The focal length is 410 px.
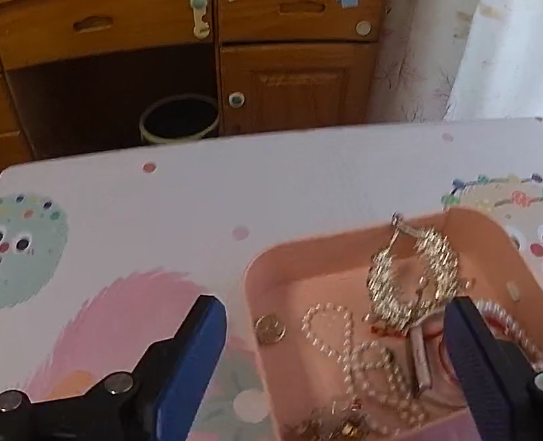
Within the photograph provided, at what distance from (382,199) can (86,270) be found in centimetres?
24.5

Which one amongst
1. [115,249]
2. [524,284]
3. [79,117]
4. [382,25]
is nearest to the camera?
[524,284]

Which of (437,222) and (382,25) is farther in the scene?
(382,25)

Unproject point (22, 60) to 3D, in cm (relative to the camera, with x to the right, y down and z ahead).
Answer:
(-55.3, -32.4, 71.2)

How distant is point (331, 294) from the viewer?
0.891 feet

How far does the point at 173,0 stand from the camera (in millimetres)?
675

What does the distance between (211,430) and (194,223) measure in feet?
0.519

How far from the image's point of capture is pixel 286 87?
2.790 feet

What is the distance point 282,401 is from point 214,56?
0.753 m

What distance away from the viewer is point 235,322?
26.2 centimetres

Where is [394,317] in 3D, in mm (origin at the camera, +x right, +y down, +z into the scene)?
(76, 63, 247)

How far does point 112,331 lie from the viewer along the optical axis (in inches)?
10.07

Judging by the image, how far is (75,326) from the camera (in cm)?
25.7

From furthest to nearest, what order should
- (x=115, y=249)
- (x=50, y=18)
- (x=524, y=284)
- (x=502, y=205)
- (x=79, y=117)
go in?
(x=79, y=117) → (x=50, y=18) → (x=502, y=205) → (x=115, y=249) → (x=524, y=284)

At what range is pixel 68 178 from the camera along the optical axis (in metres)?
0.351

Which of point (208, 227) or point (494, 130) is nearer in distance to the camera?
point (208, 227)

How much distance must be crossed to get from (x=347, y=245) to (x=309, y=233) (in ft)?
0.179

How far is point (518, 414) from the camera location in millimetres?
64

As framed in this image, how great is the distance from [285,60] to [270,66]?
34 mm

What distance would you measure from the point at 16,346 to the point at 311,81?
0.765m

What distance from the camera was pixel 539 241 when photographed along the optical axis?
295 millimetres

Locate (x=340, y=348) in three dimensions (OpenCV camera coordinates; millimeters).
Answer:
(41, 81, 246)

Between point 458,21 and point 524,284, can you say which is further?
point 458,21
